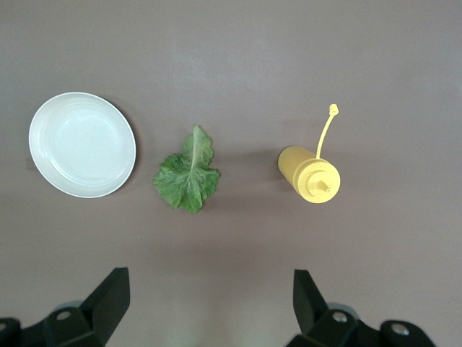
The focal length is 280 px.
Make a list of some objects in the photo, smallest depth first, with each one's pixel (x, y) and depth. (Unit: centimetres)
yellow squeeze bottle: [312, 177]; 38.8 cm
white plate: [81, 144]; 53.9 cm
green lettuce leaf: [184, 180]; 55.0 cm

